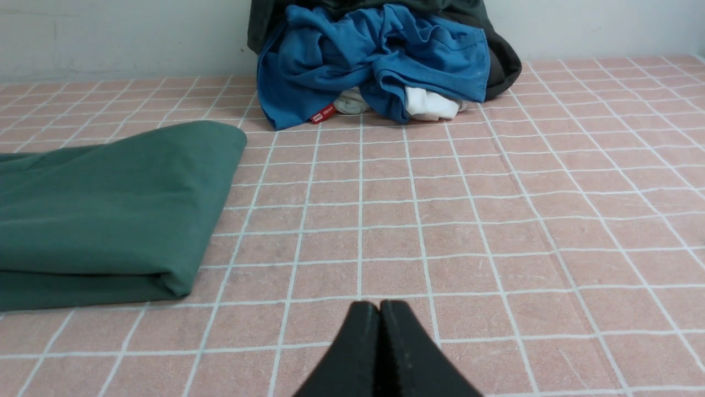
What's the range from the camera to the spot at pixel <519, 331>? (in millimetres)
310 millimetres
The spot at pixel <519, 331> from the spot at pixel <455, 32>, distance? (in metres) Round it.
0.38 metres
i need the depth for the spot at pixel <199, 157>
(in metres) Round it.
0.44 metres
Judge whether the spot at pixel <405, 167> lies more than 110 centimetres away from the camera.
no
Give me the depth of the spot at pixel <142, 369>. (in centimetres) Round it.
30 centimetres
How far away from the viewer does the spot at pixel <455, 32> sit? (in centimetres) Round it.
57 centimetres
